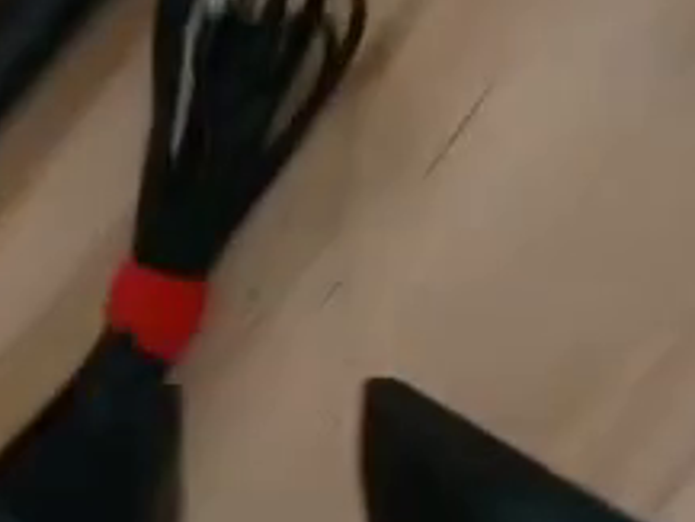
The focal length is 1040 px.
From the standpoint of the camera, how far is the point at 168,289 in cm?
22.6

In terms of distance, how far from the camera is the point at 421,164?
241mm

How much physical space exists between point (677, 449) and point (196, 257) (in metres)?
0.11

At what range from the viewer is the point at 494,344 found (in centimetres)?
23.4

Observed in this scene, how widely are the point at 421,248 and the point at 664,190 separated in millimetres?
53

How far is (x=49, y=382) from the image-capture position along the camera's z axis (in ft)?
0.79

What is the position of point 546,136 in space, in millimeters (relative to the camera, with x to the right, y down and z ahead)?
(43, -28, 240)

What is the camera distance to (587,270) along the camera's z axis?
9.24 inches

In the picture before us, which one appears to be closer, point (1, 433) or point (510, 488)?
point (510, 488)

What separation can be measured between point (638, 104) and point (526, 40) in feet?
0.09

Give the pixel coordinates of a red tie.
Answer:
(158, 309)

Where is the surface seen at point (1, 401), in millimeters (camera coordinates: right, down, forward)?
(-83, 34, 240)

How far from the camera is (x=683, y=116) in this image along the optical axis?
0.782 feet

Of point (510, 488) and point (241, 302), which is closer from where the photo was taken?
point (510, 488)

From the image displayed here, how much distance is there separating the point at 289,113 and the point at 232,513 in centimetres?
9.2

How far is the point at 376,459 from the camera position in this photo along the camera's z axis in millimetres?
100

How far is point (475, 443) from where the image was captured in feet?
0.30
